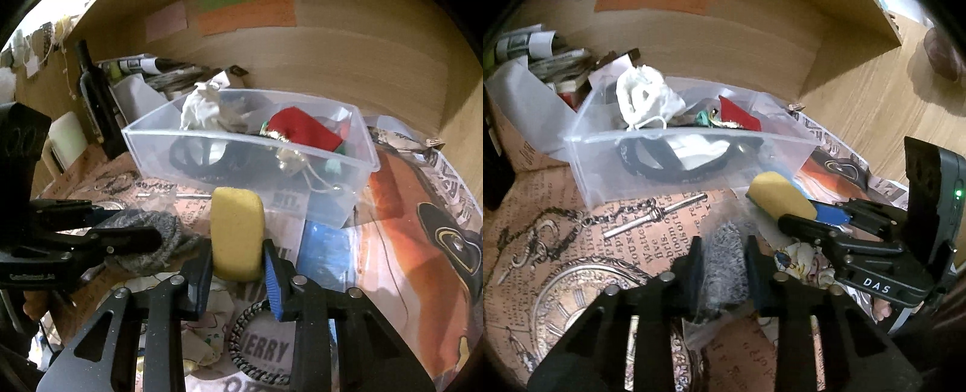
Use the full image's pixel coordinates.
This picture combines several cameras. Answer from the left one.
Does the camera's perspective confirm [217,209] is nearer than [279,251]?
Yes

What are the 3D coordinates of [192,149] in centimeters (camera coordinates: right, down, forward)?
(-3.9, -4.5, 15.9)

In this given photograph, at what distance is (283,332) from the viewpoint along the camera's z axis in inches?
3.61

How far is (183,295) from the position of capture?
70mm

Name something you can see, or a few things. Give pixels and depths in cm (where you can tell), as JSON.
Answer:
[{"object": "yellow sponge", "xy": [237, 231], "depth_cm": 10.8}, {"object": "blue cloth", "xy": [325, 255], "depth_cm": 13.0}, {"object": "dark bottle", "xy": [94, 99], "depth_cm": 24.0}, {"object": "red cloth", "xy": [304, 127], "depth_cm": 18.8}, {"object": "braided black-and-white ring", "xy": [255, 340]}]

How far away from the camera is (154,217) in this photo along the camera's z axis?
0.132 meters

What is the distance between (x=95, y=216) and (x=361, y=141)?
246 mm

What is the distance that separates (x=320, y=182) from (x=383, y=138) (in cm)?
29.4

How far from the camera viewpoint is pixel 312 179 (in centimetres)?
12.6

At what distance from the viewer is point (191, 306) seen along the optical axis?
65 mm

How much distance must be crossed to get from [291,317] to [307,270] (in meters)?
0.068

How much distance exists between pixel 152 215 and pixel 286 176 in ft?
0.346

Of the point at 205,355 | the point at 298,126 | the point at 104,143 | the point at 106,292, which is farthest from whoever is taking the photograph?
the point at 104,143

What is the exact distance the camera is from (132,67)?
0.263m

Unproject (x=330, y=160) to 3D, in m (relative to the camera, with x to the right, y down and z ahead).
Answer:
(0.060, -0.026, 0.107)

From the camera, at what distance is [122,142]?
0.314 m

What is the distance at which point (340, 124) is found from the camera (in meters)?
0.216

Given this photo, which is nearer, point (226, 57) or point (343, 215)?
point (343, 215)
